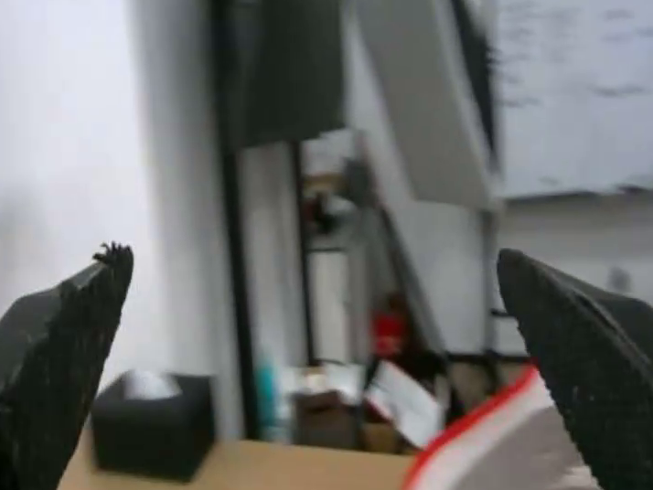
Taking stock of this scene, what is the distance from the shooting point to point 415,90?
148.6cm

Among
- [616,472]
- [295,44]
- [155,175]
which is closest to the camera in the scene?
[616,472]

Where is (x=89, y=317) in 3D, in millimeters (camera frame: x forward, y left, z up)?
(98, 55, -13)

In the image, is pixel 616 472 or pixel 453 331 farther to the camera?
pixel 453 331

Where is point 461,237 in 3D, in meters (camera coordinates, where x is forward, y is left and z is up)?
(2.763, -0.809, 0.030)

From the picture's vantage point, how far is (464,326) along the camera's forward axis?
112.28 inches

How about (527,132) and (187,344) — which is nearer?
(187,344)

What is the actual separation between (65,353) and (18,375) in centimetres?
1.5

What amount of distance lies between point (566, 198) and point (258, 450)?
90.13 inches

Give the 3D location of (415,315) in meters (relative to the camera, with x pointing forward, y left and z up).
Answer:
(2.697, -0.529, -0.321)

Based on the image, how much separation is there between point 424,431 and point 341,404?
80.7 centimetres

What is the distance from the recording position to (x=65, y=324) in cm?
8.9

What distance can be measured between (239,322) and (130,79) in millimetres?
396

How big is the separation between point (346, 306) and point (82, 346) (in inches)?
69.63

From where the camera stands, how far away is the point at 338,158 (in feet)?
8.187

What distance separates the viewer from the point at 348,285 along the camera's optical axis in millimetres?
1897

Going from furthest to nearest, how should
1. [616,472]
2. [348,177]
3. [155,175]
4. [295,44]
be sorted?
1. [348,177]
2. [295,44]
3. [155,175]
4. [616,472]

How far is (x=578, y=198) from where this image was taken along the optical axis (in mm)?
2502

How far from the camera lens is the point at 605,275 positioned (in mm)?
2630

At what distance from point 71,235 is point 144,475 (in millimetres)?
365

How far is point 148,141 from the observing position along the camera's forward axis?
0.734 metres

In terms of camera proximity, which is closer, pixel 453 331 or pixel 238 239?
pixel 238 239

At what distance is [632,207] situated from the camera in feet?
8.352
